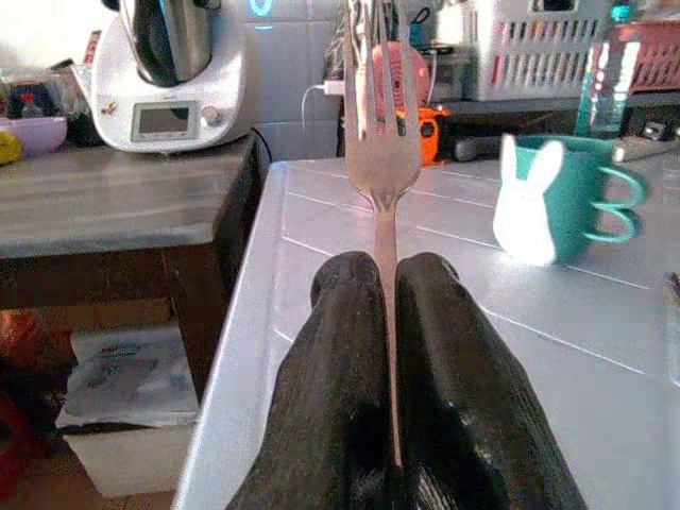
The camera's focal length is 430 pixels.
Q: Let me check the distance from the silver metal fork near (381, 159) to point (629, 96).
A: approximately 87.1 centimetres
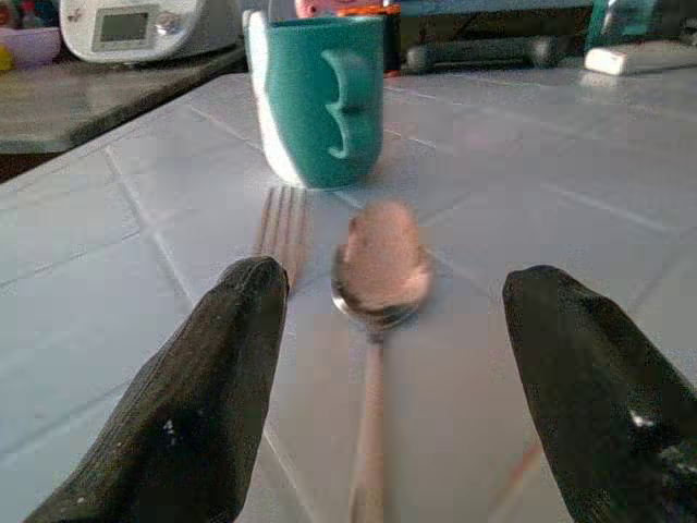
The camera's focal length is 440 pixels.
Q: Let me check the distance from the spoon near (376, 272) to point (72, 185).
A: approximately 26.4 centimetres
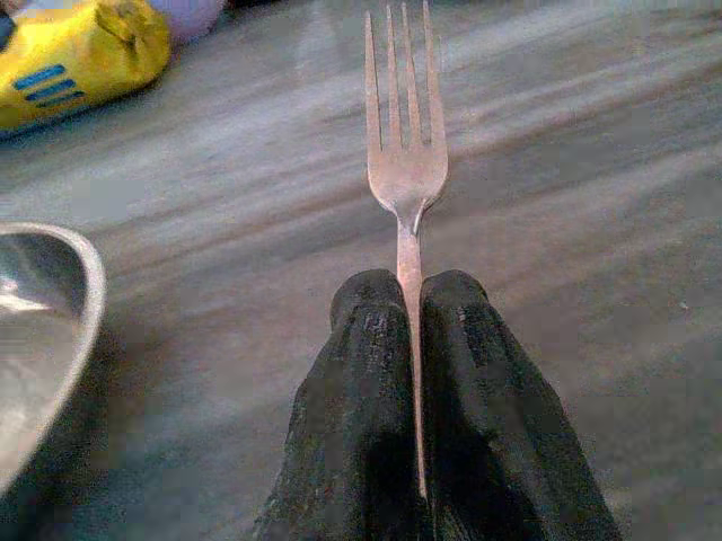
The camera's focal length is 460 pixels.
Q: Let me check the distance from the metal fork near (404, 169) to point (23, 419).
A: approximately 13.0 centimetres
